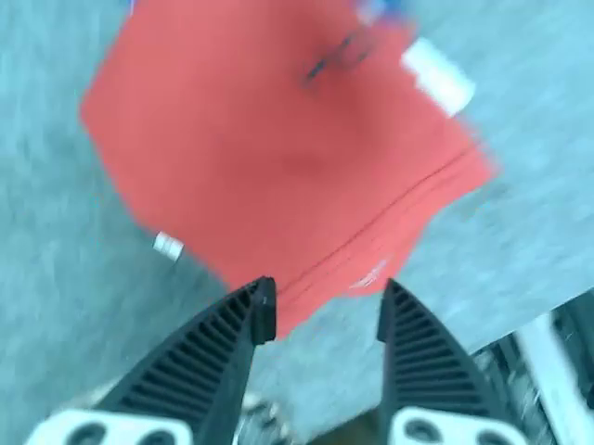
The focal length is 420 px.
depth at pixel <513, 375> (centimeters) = 113.8
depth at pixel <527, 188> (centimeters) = 30.7
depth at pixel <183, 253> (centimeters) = 25.7
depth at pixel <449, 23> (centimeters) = 29.1
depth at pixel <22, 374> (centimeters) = 24.3
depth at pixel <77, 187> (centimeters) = 24.4
